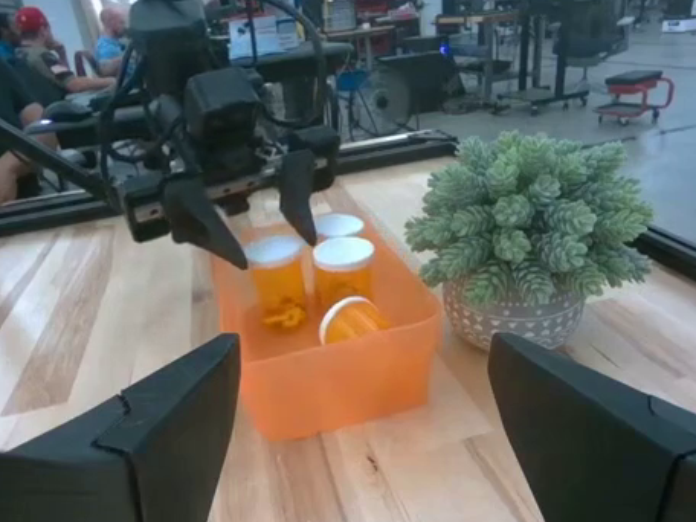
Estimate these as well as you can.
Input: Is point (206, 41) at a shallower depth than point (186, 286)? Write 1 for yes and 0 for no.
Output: 1
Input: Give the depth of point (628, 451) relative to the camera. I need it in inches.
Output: 2.6 inches
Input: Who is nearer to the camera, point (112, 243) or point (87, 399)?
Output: point (87, 399)
